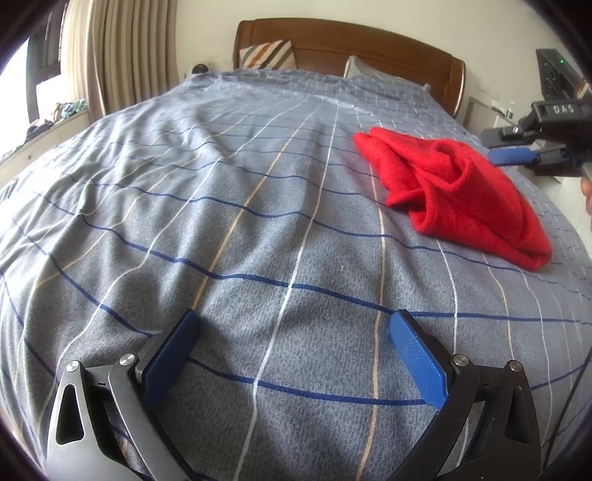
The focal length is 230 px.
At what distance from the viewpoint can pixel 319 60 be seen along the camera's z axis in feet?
4.021

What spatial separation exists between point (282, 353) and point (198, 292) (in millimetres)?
50

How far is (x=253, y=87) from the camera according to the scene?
694 mm

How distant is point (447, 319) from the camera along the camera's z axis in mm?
96

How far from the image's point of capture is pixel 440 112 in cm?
88.1

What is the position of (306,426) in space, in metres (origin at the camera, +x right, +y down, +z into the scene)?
(0.005, 0.066, 0.064)

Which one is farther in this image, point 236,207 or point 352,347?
point 236,207

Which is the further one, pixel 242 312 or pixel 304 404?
pixel 242 312

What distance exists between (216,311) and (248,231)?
0.053 metres

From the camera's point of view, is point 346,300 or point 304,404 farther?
point 346,300

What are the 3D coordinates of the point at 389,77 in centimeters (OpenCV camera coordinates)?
(65.1, -112.6, 112.0)

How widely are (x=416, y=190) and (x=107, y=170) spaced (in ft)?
1.076

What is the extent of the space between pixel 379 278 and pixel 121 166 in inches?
10.75

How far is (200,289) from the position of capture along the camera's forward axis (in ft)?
0.342

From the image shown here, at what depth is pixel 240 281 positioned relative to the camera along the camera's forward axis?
0.353ft

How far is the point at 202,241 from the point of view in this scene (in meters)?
0.126

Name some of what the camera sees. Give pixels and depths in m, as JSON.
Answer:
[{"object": "striped cushion", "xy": [268, 54], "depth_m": 1.187}]

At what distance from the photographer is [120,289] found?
0.318ft
